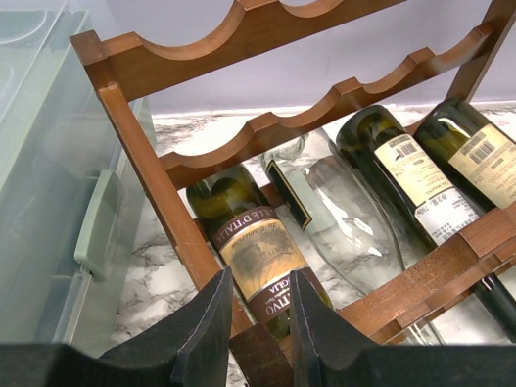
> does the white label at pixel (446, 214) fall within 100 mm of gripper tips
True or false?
false
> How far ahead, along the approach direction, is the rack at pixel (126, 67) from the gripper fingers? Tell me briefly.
About 143 mm along the axis.
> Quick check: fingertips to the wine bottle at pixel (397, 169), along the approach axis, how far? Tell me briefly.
The wine bottle at pixel (397, 169) is 232 mm ahead.
